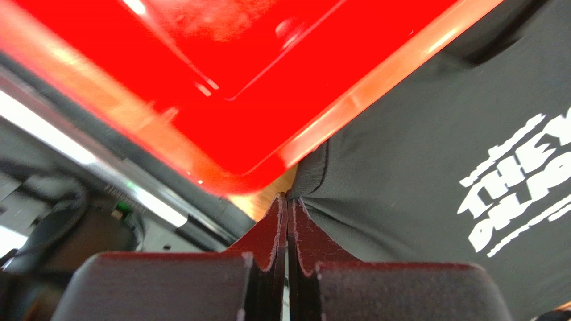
Along the viewing direction, how far away is the spot at pixel (49, 196) (inches)? Number only.
Answer:
7.7
What's the distance to the spot at pixel (137, 194) from the camera position (inches)? Number only.
Answer:
8.4
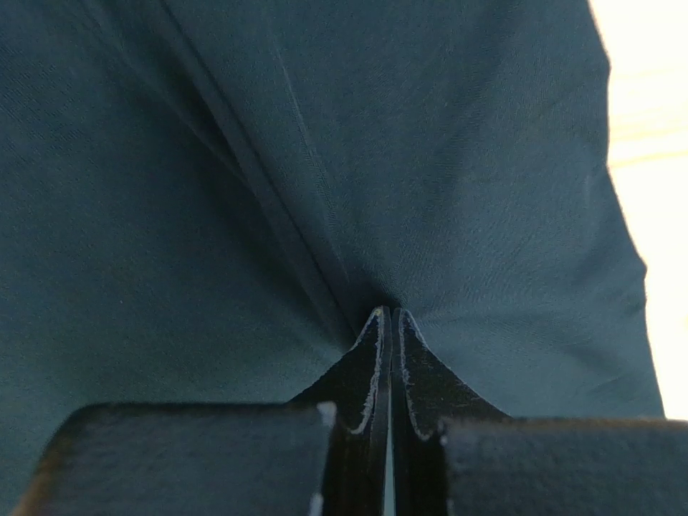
Along the viewing direction, how far away is the spot at pixel (133, 355) (inches)? Number only.
Answer:
5.8
What's the distance to the spot at pixel (651, 282) from the camera position (inches)? Number only.
Answer:
7.8
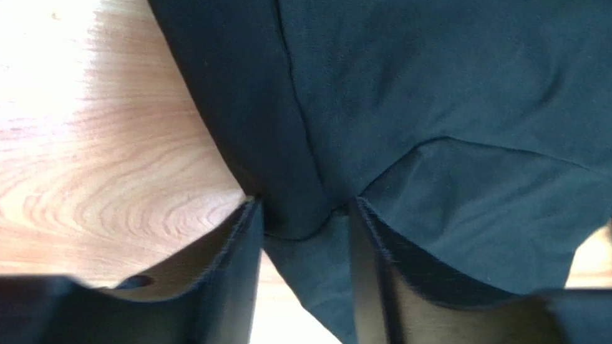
Along the viewing direction, how far away is the spot at pixel (238, 290) (inches)? Number only.
Answer:
3.8
What's the distance to the spot at pixel (295, 111) from the camera position (inches)? Number only.
Answer:
5.9
